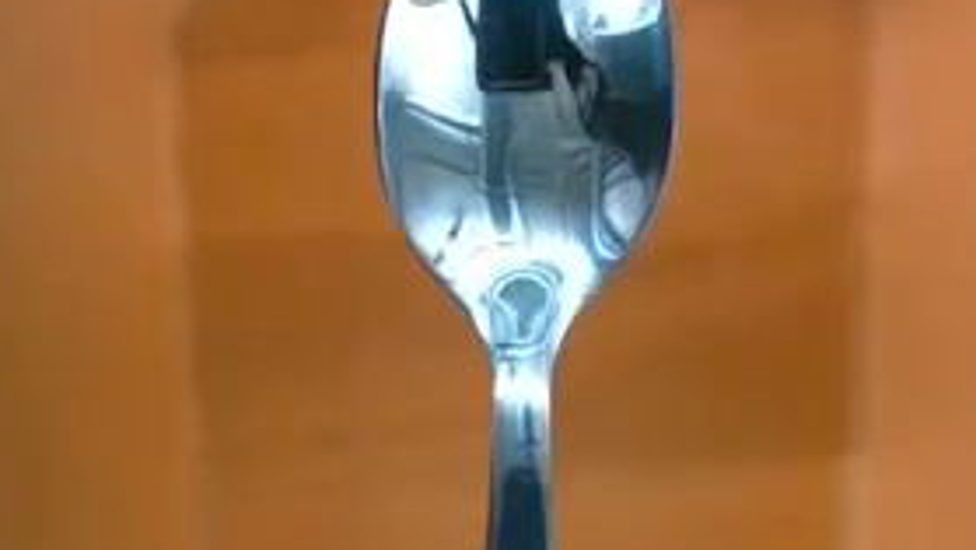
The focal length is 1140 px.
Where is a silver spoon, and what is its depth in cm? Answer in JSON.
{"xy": [526, 96], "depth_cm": 10.4}
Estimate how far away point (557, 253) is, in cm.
10.5
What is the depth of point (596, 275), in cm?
10.5
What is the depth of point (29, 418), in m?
0.197
